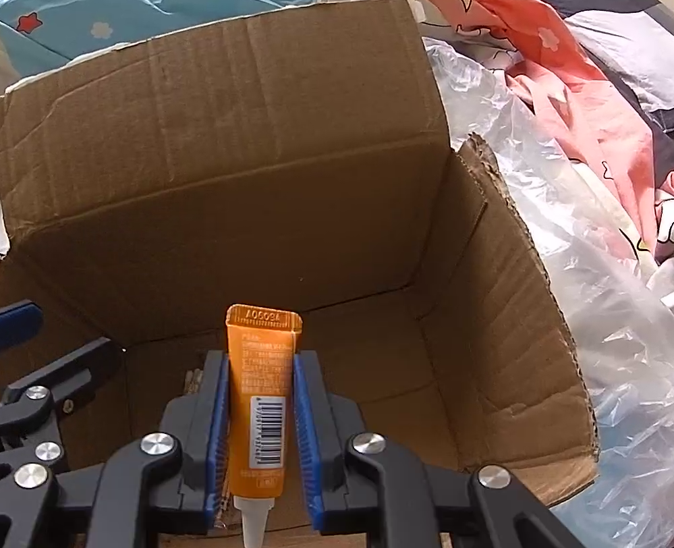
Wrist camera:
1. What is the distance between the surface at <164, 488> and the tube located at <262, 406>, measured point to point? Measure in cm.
Approx. 4.6 cm.
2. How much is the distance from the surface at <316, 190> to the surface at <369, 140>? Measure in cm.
Approx. 3.8 cm.
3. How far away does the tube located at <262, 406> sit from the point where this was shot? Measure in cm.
Approx. 11.1 cm.
